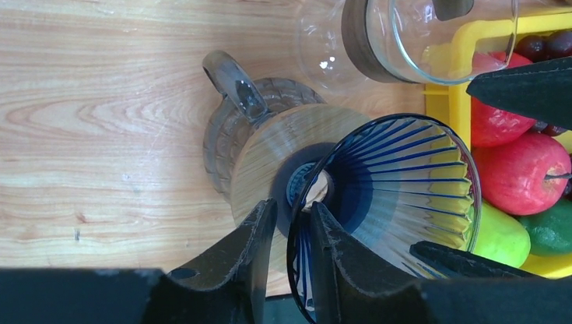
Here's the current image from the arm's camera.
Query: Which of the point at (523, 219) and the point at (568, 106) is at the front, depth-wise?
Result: The point at (568, 106)
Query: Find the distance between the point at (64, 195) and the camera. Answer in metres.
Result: 0.252 m
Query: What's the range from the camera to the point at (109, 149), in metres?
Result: 0.253 m
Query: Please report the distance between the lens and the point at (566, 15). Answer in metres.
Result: 0.257 m
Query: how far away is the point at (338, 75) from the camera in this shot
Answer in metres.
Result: 0.286 m
